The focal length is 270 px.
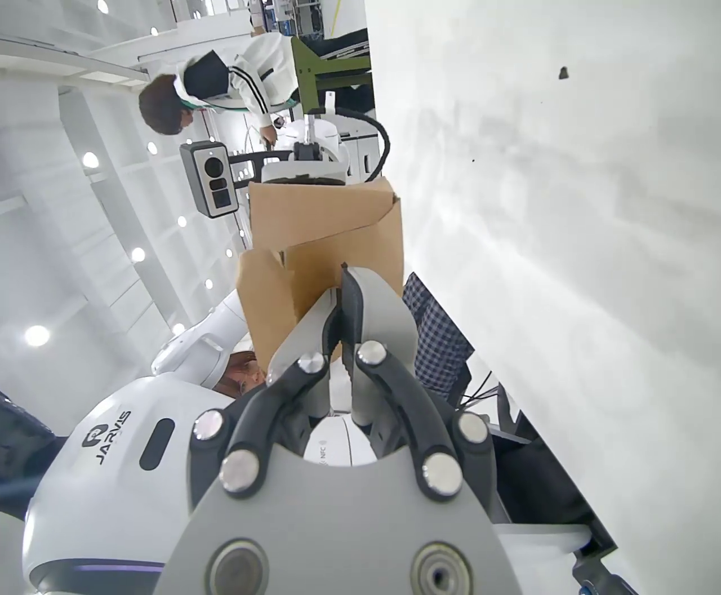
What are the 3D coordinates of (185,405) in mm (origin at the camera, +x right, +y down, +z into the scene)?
(-254, 180, 387)

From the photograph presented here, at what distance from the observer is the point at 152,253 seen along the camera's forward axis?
4.262 meters

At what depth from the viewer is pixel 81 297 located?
11.430ft

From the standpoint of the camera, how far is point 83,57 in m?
2.863

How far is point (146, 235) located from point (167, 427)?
16.343 ft

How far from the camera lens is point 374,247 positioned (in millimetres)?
143

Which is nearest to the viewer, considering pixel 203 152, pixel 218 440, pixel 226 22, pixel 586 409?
pixel 218 440

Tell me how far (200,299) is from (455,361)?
5.479 m

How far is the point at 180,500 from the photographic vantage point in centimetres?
29.6

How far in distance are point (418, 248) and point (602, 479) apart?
403 mm

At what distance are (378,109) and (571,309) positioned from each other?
0.564 meters

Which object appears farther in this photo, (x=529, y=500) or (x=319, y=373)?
(x=529, y=500)

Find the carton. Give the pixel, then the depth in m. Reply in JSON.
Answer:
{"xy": [321, 214], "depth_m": 0.135}

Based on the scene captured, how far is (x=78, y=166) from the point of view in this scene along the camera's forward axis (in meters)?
3.402

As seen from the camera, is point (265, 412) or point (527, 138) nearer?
point (265, 412)

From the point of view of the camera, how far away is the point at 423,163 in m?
0.405

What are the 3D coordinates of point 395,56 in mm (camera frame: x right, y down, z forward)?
(64, -365, 408)

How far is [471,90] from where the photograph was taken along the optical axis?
25.2 centimetres
